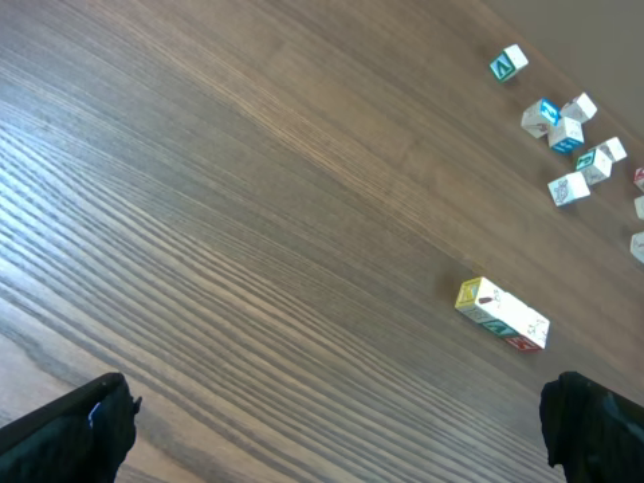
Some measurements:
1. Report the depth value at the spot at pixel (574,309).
475 millimeters
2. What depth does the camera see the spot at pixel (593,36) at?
562 millimeters
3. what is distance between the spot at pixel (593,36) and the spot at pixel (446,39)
216 millimeters
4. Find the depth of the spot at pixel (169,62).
373 millimeters
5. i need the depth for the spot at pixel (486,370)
405 millimeters
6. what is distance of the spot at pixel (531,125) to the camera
531 millimeters
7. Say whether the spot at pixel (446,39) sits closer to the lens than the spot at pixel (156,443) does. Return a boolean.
False
